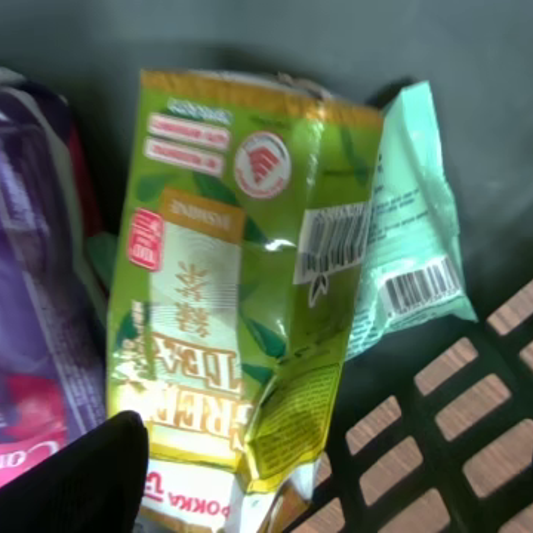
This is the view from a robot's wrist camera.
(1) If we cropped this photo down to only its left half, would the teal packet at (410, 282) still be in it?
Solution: no
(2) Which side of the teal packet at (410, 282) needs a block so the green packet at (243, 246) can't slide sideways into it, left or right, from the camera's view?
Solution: left
